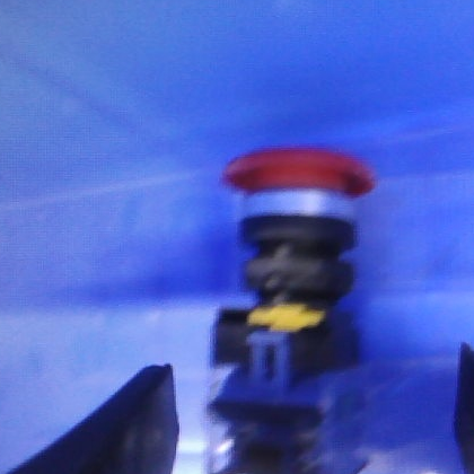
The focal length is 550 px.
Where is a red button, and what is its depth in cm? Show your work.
Position in the image: (279, 167)
Endpoints: (227, 167), (372, 173)
Size in the image = √((372 − 227)² + (173 − 167)²) = 145 px
True size ≈ 3.5 cm
Distance = focal length × true size ÷ size in the image = 550 × 3.5 ÷ 145 = 13.3 cm
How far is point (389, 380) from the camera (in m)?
0.148
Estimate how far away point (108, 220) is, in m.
0.188
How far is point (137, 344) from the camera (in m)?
0.177
